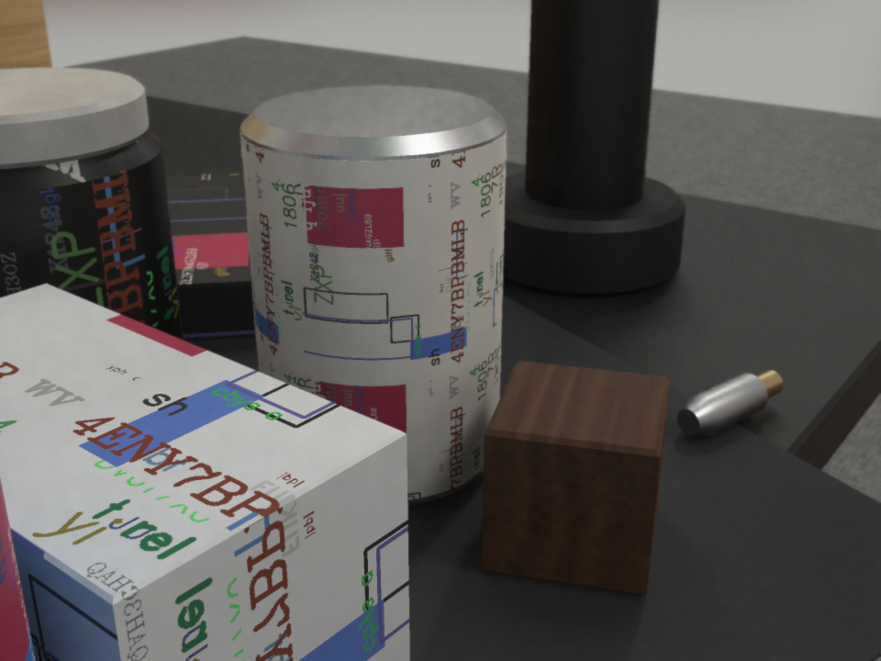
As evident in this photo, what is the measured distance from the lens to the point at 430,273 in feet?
0.92

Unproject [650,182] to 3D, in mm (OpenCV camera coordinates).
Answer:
(99, -70, 503)

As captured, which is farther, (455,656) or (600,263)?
(600,263)

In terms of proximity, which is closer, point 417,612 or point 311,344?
point 417,612

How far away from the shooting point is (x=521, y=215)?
461 mm

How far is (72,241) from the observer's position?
308 mm

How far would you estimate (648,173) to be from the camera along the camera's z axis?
3611 millimetres

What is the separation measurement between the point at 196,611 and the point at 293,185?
125 mm

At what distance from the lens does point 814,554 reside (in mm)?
292

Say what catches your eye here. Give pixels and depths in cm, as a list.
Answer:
- block (574, 476): 26.5 cm
- plug (728, 403): 34.7 cm

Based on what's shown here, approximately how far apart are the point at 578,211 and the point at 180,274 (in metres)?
0.17

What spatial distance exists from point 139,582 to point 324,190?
0.13 metres

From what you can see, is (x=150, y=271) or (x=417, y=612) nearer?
(x=417, y=612)

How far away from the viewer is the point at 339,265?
27.8 cm

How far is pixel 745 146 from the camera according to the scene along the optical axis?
3.95 metres

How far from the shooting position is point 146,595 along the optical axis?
6.75 inches

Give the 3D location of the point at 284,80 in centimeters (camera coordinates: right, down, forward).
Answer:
(-75.0, -119.8, 511.6)

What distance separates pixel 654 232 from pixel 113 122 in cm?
23.7
